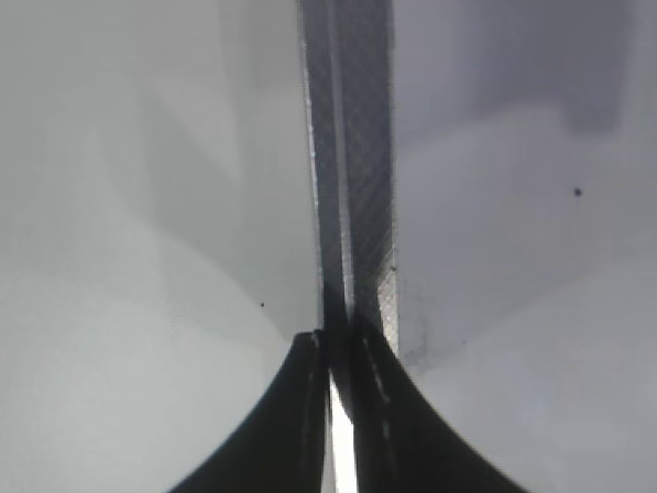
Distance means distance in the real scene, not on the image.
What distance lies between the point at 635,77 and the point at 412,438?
86mm

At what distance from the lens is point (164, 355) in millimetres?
133

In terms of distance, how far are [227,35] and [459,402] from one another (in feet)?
0.340

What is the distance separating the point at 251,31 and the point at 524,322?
91 millimetres

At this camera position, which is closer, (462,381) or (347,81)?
(347,81)

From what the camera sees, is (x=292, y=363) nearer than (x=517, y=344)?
Yes

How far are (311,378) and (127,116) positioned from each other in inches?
2.53

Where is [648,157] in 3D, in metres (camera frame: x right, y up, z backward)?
(0.069, 0.019, -0.117)

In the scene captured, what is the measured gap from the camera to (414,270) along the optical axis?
0.126 m

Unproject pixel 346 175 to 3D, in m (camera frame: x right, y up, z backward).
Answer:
(0.004, 0.015, -0.117)

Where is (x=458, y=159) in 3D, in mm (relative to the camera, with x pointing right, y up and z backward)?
(28, 19, -116)

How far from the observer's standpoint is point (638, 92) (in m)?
0.111

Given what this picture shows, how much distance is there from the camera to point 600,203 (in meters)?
0.121

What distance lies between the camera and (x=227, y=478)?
0.068 m

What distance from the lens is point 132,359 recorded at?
5.25 inches

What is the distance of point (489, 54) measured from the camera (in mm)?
108

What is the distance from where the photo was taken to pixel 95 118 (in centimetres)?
11.0

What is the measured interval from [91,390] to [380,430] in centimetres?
8.7

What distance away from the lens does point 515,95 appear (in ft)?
0.363

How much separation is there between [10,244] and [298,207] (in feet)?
0.210

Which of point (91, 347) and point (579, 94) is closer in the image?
point (579, 94)
